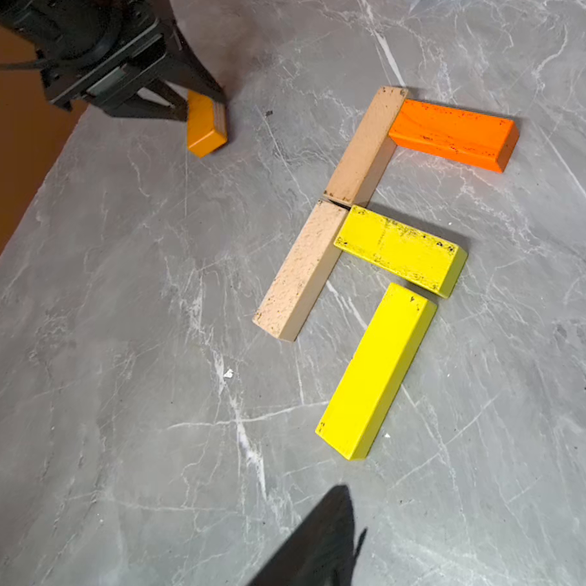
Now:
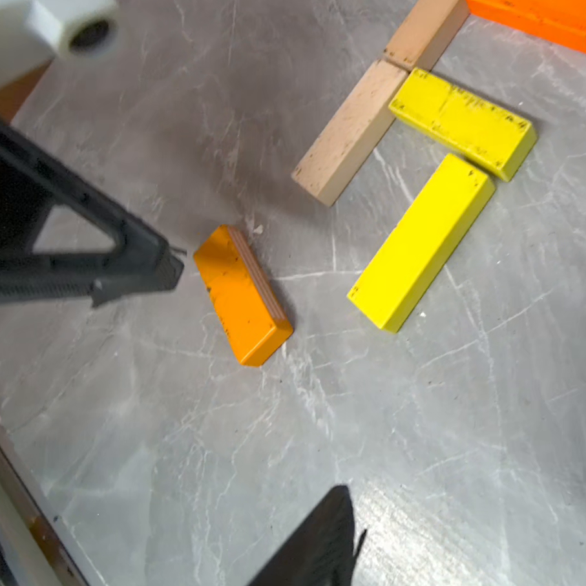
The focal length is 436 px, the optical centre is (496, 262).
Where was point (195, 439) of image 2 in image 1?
out of view
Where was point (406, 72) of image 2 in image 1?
[345, 209]
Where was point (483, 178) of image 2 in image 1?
[424, 302]
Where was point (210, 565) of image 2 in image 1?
out of view
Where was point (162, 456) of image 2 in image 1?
out of view
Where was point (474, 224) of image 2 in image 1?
[423, 342]
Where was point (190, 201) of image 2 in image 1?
[161, 354]
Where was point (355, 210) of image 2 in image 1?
[316, 342]
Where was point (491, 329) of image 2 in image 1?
[449, 441]
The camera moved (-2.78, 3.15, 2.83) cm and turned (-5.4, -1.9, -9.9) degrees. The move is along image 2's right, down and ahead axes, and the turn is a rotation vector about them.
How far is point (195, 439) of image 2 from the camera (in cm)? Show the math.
Match in image 1: out of view, so can't triangulate
Estimated depth ≈ 25.0 cm
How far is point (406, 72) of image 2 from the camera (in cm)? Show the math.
Match in image 1: (345, 209)
Lens distortion: small, but non-square pixels can throw off triangulation
Estimated depth ≈ 26.7 cm
